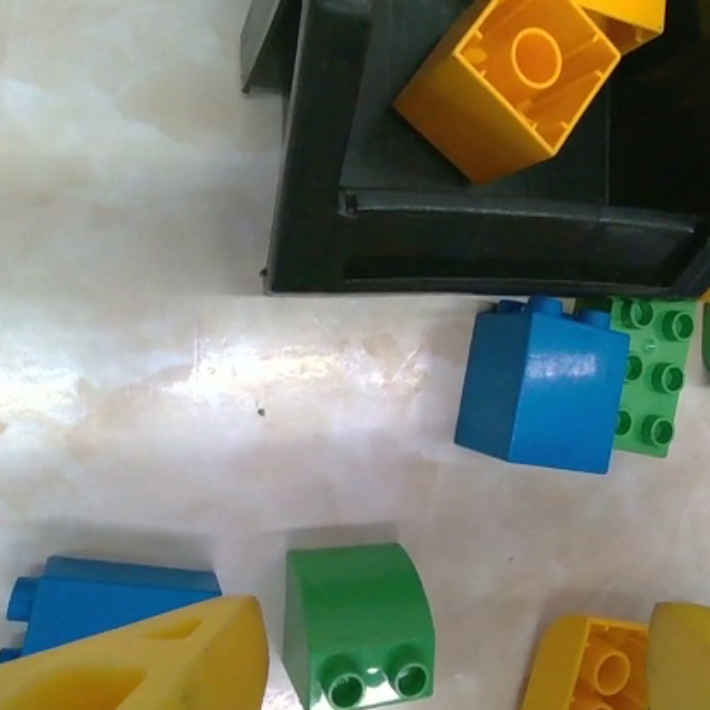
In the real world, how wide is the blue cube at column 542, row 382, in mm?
Around 43 mm across.
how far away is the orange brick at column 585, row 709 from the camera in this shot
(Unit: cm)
It's roughly 19.7 cm from the lens.
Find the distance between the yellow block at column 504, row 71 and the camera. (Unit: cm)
I'd estimate 15.0 cm.
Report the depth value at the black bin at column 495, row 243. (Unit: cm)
That's 15.6 cm.
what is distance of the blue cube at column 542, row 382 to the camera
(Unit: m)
I'd estimate 0.172 m.
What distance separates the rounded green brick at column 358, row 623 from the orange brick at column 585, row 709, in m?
Around 0.080 m, point to point.
